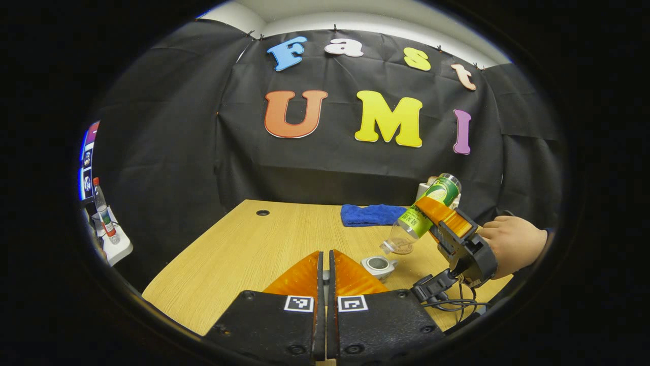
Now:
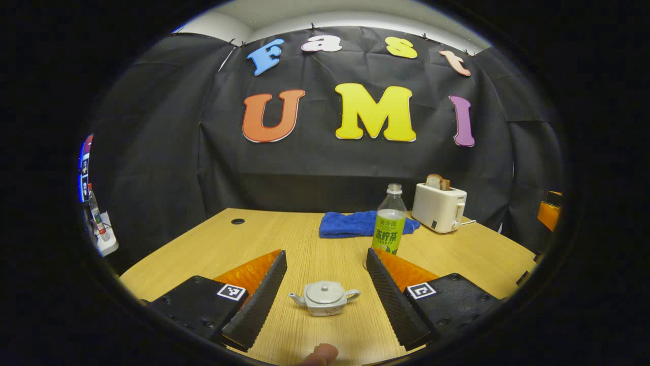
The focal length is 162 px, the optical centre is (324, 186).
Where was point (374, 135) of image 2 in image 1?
[387, 139]
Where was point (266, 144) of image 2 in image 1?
[288, 140]
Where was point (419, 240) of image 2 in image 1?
hidden
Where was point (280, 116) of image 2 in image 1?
[303, 114]
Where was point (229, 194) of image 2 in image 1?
[246, 186]
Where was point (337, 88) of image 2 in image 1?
[358, 94]
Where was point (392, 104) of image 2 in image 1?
[405, 113]
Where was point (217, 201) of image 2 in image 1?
[233, 193]
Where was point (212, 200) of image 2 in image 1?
[227, 192]
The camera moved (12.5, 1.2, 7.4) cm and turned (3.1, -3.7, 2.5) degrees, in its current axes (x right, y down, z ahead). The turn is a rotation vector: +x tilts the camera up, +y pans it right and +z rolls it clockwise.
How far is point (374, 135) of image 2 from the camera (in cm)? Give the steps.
Match in image 1: (387, 139)
Lens distortion: too large to triangulate
Depth by eye ≈ 59.6 cm
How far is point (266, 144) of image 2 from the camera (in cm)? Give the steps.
Match in image 1: (288, 140)
Lens distortion: too large to triangulate
Depth by eye ≈ 64.6 cm
